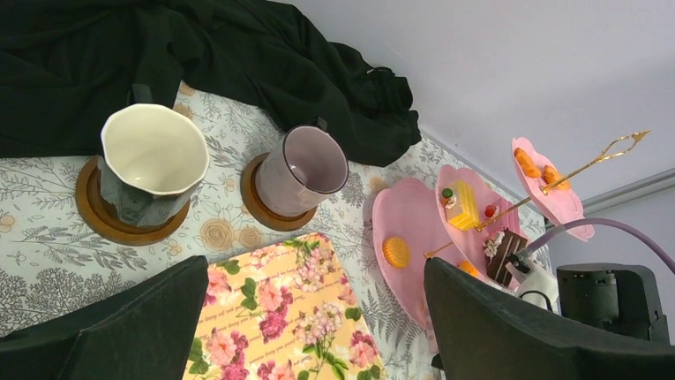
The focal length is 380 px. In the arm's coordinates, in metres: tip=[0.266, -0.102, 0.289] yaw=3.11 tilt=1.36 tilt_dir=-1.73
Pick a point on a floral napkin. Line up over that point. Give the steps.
Floral napkin: pixel (285, 367)
Where the gripper would land: (162, 343)
Gap right in the picture ~ 0.133 m
Gap up in the picture ~ -0.015 m
Picture right, in the arm's axes = (cos(yaw), sin(yaw)) = (cos(3.11), sin(3.11)) = (-1.000, 0.032)
Picture up, in the arm's axes = (-sin(yaw), cos(yaw)) = (-0.032, -1.000)
Move = gap right * picture right + gap up * picture up = 0.133 * (-1.000, 0.032) + (-0.015) * (-0.032, -1.000) = (-0.133, 0.019) m
Target = tip + move = (0.266, -0.102) + (-0.133, 0.019) = (0.133, -0.083) m
Length of the move = sqrt((-0.133)**2 + 0.019**2) = 0.134 m
Lined up before moving (within 0.02 m)? 0.134 >= 0.02, so no
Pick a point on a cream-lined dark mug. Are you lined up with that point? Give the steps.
Cream-lined dark mug: pixel (153, 165)
Where the gripper would land: (162, 343)
Gap right in the picture ~ -0.047 m
Gap up in the picture ~ 0.164 m
Picture right, in the arm's axes = (cos(yaw), sin(yaw)) = (cos(3.11), sin(3.11)) = (-1.000, 0.032)
Picture up, in the arm's axes = (-sin(yaw), cos(yaw)) = (-0.032, -1.000)
Move = gap right * picture right + gap up * picture up = -0.047 * (-1.000, 0.032) + 0.164 * (-0.032, -1.000) = (0.042, -0.166) m
Target = tip + move = (0.266, -0.102) + (0.042, -0.166) = (0.308, -0.268) m
Length of the move = sqrt(0.042**2 + (-0.166)**2) = 0.171 m
Lined up (within 0.02 m)? 0.171 >= 0.02, so no
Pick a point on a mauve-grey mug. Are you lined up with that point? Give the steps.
Mauve-grey mug: pixel (290, 176)
Where the gripper would land: (162, 343)
Gap right in the picture ~ 0.084 m
Gap up in the picture ~ 0.169 m
Picture right, in the arm's axes = (cos(yaw), sin(yaw)) = (cos(3.11), sin(3.11)) = (-1.000, 0.032)
Picture up, in the arm's axes = (-sin(yaw), cos(yaw)) = (-0.032, -1.000)
Move = gap right * picture right + gap up * picture up = 0.084 * (-1.000, 0.032) + 0.169 * (-0.032, -1.000) = (-0.089, -0.166) m
Target = tip + move = (0.266, -0.102) + (-0.089, -0.166) = (0.177, -0.268) m
Length of the move = sqrt((-0.089)**2 + (-0.166)**2) = 0.188 m
Lined up (within 0.02 m)? 0.188 >= 0.02, so no
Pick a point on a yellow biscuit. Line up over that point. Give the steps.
Yellow biscuit: pixel (393, 245)
Where the gripper would land: (162, 343)
Gap right in the picture ~ 0.307 m
Gap up in the picture ~ 0.166 m
Picture right, in the arm's axes = (cos(yaw), sin(yaw)) = (cos(3.11), sin(3.11)) = (-1.000, 0.032)
Picture up, in the arm's axes = (-sin(yaw), cos(yaw)) = (-0.032, -1.000)
Move = gap right * picture right + gap up * picture up = 0.307 * (-1.000, 0.032) + 0.166 * (-0.032, -1.000) = (-0.312, -0.156) m
Target = tip + move = (0.266, -0.102) + (-0.312, -0.156) = (-0.046, -0.258) m
Length of the move = sqrt((-0.312)**2 + (-0.156)**2) = 0.349 m
Lined up before moving (within 0.02 m)? 0.349 >= 0.02, so no
